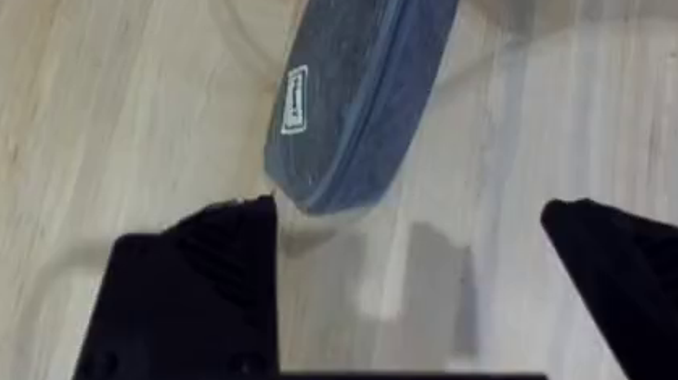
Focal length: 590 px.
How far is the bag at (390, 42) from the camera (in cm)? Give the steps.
Real span ≈ 8.5 cm
Edges: (303, 13), (441, 59)
Span in pixels = √((441 - 303)² + (59 - 13)²) = 145 px
Depth = focal length × real span / span in pixels = 590 × 8.5 / 145 = 34.6 cm
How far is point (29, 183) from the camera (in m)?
0.357
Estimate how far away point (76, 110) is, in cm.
36.7
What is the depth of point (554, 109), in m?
0.388
